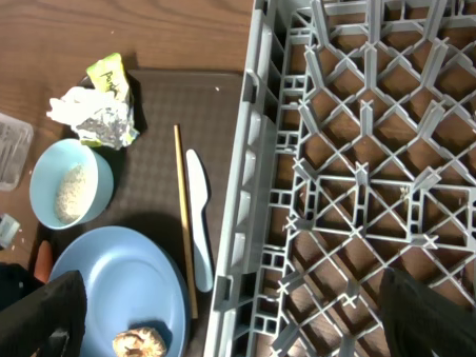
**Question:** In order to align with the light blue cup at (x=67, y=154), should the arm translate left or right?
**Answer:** Left

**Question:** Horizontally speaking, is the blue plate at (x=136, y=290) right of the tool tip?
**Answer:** No

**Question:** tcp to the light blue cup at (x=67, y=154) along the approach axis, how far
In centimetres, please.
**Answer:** 36.9 centimetres

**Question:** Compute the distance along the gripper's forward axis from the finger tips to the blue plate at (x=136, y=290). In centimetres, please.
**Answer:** 25.7 centimetres

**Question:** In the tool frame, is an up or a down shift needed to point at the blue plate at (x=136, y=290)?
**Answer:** Down

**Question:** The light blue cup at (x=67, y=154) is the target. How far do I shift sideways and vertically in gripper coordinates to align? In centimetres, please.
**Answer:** Left 23.5 centimetres and down 10.2 centimetres

